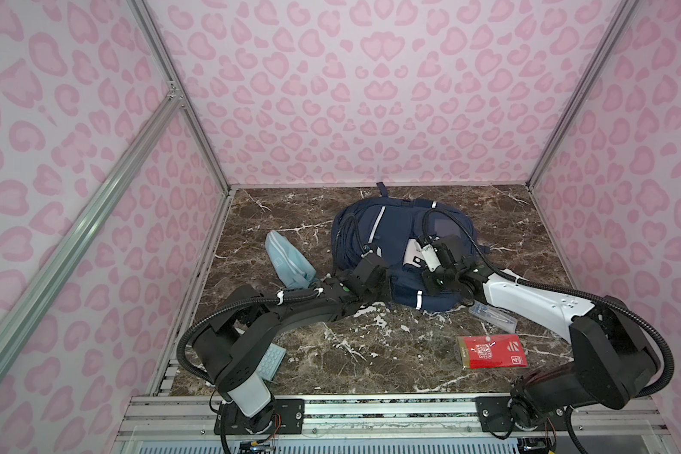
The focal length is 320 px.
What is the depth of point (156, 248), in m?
0.891
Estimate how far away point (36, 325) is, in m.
0.523
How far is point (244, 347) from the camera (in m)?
0.450
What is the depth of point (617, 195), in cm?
87.5
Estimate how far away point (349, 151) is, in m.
1.150
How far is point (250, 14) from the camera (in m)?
0.828
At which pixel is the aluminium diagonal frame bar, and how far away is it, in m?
(172, 99), 0.913 m
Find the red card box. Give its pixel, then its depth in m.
(477, 352), 0.835 m
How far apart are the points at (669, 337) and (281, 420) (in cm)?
90.8
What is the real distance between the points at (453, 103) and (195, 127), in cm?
82.6
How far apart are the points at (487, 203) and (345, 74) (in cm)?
66.7
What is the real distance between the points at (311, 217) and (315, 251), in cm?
14.8
